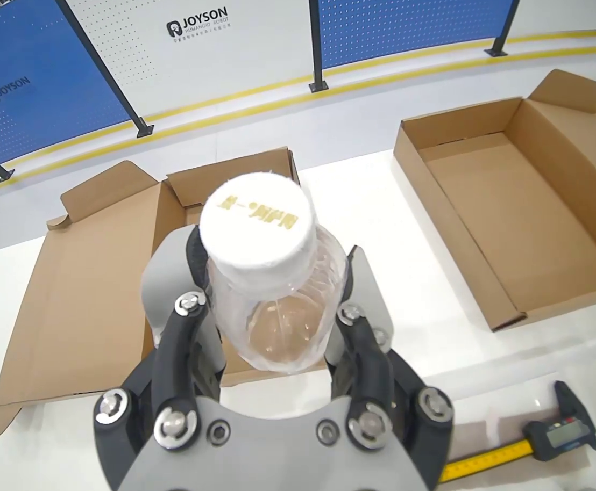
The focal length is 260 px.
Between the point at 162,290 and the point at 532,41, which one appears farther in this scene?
the point at 532,41

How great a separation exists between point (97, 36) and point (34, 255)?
1.96 m

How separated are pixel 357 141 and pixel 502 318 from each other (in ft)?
5.35

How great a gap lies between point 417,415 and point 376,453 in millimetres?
22

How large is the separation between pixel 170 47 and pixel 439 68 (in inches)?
79.79

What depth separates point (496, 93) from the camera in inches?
71.66

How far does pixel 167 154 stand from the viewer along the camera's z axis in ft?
6.22

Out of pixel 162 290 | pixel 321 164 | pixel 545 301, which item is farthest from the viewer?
pixel 321 164

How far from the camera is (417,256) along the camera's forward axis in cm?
36.8

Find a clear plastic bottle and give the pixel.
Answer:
(279, 330)

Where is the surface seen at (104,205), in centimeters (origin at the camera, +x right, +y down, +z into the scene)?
(-33.4, -7.0, 41.8)

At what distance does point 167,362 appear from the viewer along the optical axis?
7.1 cm

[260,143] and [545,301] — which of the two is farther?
[260,143]

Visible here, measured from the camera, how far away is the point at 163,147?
6.418ft

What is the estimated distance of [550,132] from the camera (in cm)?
38.5

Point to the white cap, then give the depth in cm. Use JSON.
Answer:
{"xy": [256, 235], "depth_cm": 8.1}

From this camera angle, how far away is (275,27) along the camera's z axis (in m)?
1.73

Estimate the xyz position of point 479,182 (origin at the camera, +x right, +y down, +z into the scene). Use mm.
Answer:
(287, -100, 417)

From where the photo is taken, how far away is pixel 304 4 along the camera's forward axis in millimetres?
1645
